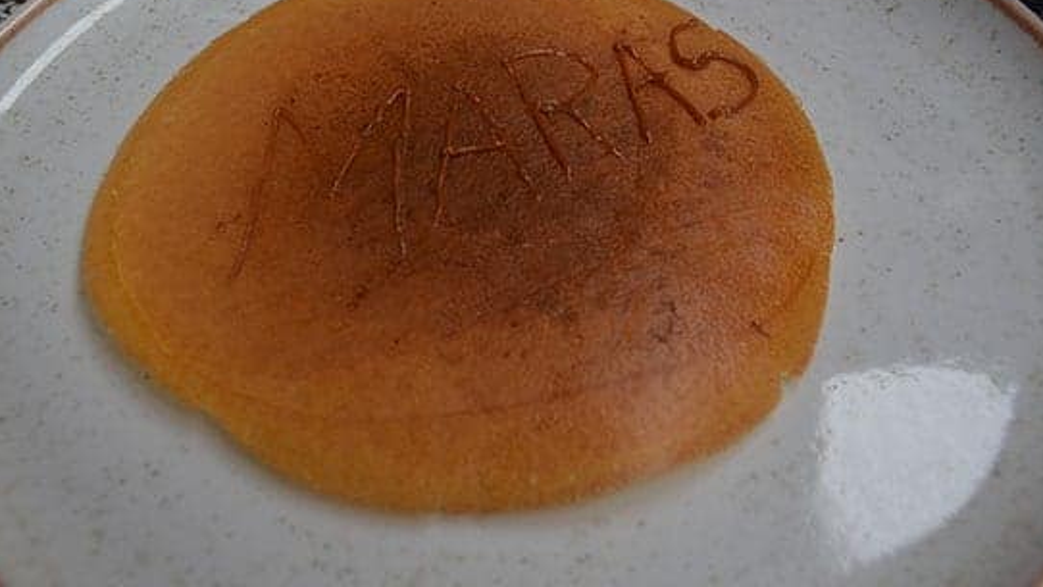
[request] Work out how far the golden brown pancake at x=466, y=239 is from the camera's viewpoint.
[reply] ~37 cm
